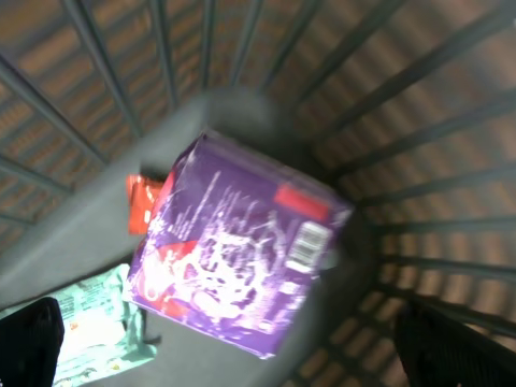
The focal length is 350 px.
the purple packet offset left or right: Right by 0.6 inches
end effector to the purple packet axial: 4.9 inches
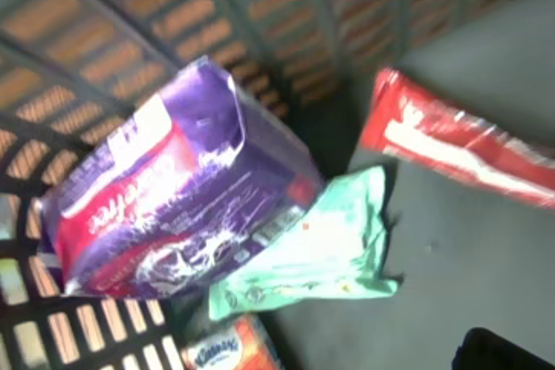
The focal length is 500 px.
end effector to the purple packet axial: 5.0 inches
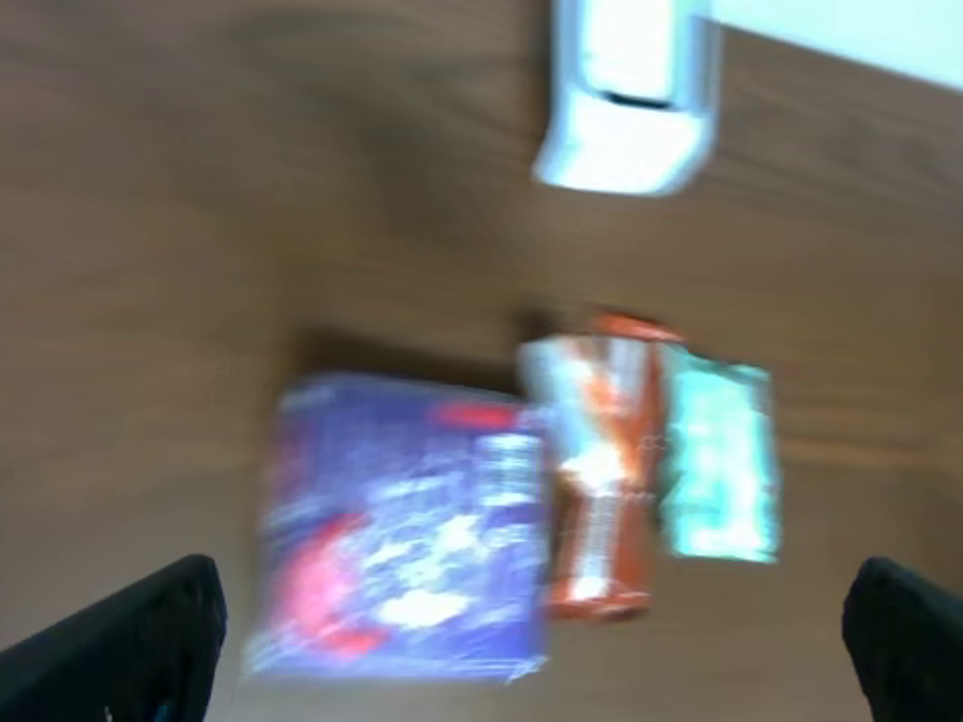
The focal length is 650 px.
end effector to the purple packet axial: 6.0 inches
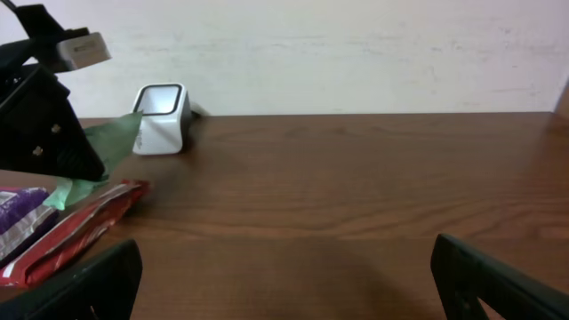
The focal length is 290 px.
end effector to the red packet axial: 6.3 inches
